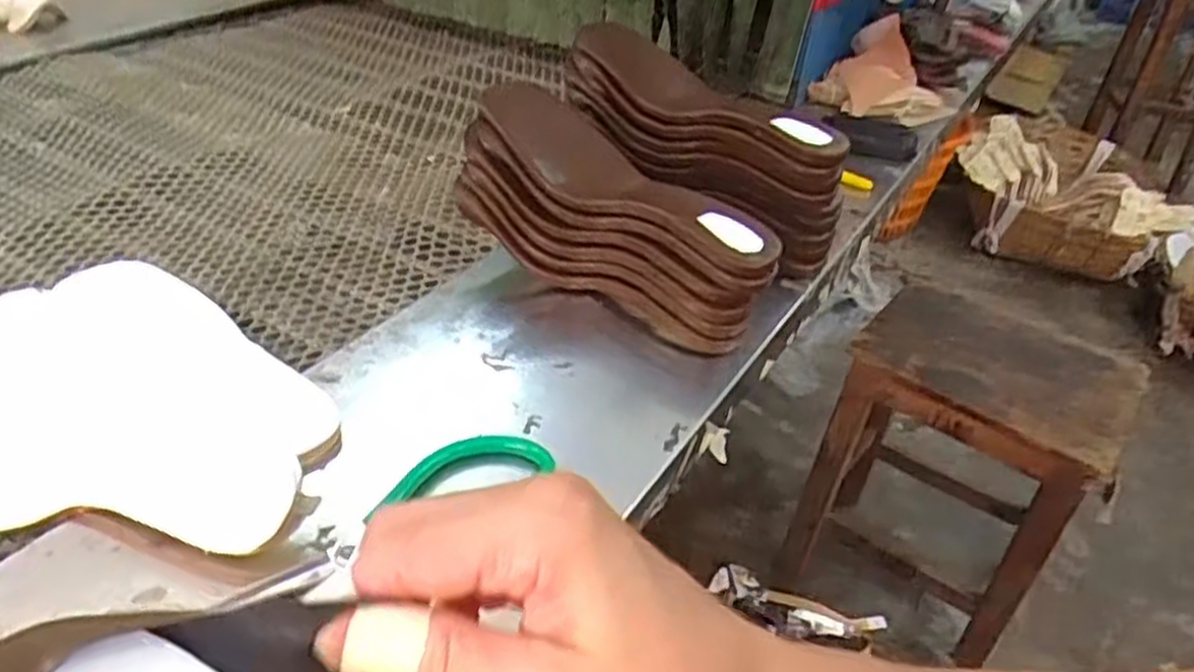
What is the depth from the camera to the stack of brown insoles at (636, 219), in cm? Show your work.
Opposite edges: (464, 134), (750, 313)
True size across the line of sight ≈ 24.9 cm
Apparent size = sqrt((750 - 464)^2 + (313 - 134)^2) = 337 px
Focal length ≈ 800 px
Distance from the camera = focal length * true size / apparent size = 800 * 24.9 / 337 = 59.1 cm
